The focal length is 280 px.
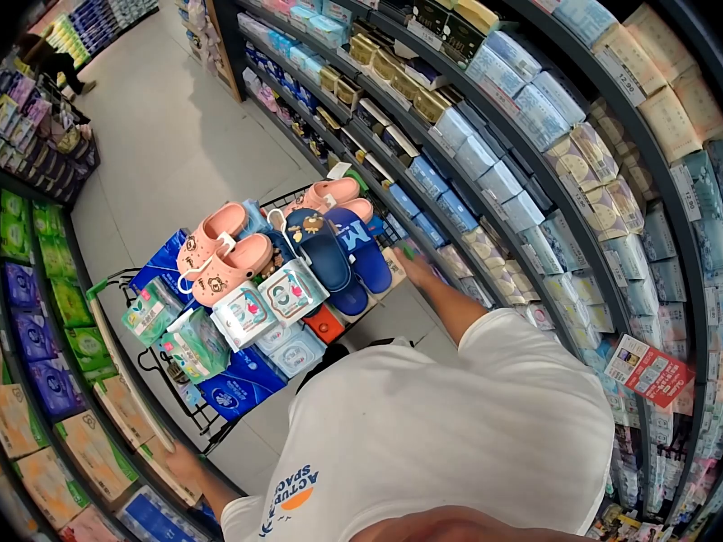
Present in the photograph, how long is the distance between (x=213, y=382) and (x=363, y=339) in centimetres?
131.4

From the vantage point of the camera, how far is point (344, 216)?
681 mm

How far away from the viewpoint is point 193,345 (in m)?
0.471

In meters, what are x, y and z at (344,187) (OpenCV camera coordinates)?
(-0.047, -0.229, 0.737)

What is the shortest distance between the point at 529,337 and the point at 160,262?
2.414 feet

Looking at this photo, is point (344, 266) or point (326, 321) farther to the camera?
point (326, 321)

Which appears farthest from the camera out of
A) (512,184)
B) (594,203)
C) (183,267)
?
(512,184)

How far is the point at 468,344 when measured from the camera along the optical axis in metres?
0.373

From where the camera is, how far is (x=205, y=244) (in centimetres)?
51.6

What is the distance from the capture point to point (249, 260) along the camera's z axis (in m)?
0.552

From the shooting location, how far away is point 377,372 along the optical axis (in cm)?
38.7

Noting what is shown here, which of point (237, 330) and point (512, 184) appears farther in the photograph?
point (512, 184)

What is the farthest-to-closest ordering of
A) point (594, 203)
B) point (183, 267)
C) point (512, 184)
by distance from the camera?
point (512, 184) → point (183, 267) → point (594, 203)

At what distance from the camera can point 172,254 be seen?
1.787 ft

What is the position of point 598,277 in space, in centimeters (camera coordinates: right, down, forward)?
(56.5, 0.7, 48.5)

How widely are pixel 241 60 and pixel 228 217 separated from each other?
140.6cm

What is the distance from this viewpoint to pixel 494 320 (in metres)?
0.371

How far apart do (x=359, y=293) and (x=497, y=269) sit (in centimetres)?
51.8

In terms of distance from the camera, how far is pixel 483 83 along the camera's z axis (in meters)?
0.438

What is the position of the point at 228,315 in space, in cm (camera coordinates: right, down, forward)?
(-26.1, 8.5, 49.5)

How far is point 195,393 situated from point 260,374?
169 millimetres

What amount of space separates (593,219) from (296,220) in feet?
2.139
